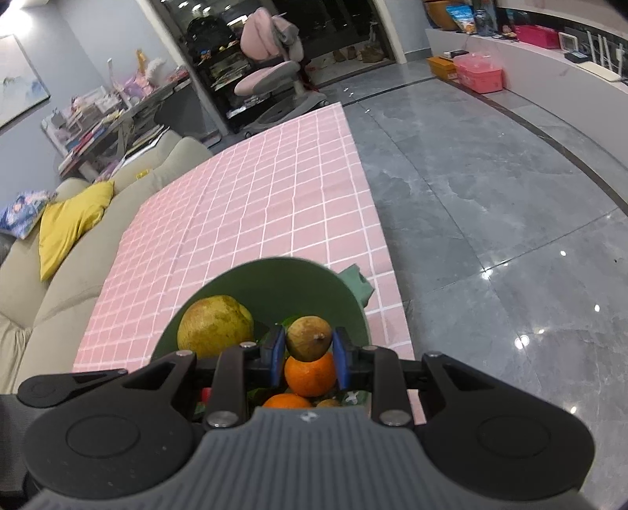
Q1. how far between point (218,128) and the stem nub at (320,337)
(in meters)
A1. 2.771 m

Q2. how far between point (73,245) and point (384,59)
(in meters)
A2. 3.069 m

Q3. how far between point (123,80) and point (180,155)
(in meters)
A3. 1.684 m

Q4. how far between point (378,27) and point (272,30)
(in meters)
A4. 1.320 m

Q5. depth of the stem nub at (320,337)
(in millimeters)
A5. 138 mm

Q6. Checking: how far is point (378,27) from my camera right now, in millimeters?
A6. 2070 mm

